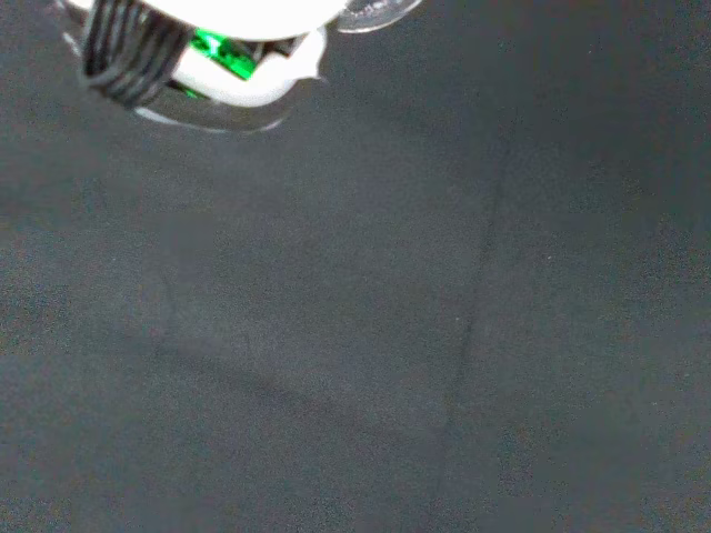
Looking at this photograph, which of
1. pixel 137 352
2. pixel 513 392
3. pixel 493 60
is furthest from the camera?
pixel 493 60

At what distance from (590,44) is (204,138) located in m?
0.224

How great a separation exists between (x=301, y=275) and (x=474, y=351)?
8.2cm

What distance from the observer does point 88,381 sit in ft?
0.826

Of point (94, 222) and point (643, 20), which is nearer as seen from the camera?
point (94, 222)

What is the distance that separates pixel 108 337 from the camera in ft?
0.851

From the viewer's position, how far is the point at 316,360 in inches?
10.87

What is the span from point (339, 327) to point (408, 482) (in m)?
0.068

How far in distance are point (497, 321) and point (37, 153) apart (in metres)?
0.207

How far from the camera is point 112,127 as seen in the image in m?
0.292

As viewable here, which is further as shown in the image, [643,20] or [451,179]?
[643,20]

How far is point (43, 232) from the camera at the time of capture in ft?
0.879

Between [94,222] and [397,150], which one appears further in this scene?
[397,150]

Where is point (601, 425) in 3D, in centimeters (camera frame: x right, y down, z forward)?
(10.5, 6.9, 29.7)

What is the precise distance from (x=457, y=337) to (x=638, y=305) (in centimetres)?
9.6

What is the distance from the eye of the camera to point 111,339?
25.9cm

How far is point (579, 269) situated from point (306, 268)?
0.434ft

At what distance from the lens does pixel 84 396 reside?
0.818ft

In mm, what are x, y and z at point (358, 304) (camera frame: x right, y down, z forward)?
(0, 16, 290)

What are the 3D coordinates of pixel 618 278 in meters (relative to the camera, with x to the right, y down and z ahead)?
(0.125, 0.005, 0.329)

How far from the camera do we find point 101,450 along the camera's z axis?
0.244 meters

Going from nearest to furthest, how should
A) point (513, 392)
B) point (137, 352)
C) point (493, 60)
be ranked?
point (137, 352)
point (513, 392)
point (493, 60)

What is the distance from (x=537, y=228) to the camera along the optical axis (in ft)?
1.076
